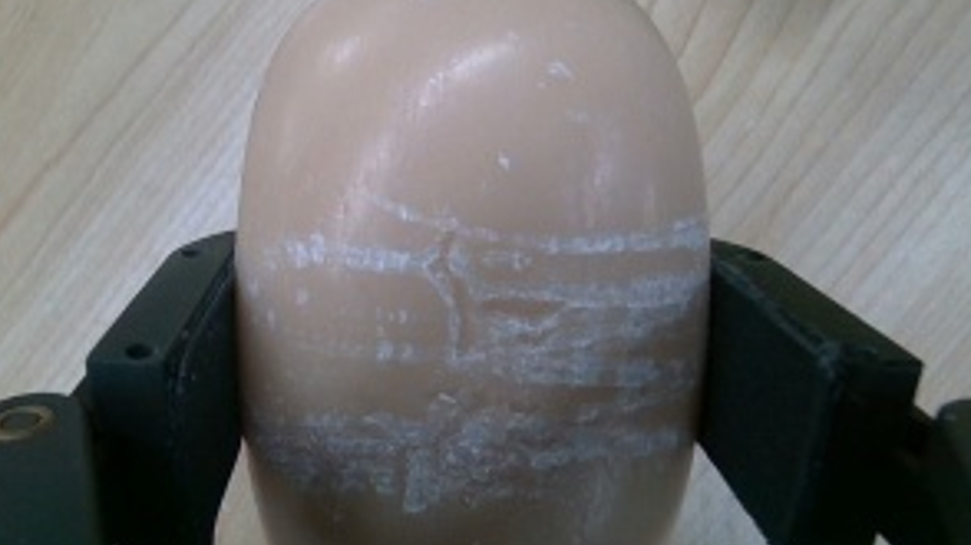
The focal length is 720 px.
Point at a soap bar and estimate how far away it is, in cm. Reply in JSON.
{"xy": [473, 242], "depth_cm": 7.6}
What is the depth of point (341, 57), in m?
0.08
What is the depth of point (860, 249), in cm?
15.8
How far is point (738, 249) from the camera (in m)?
0.10
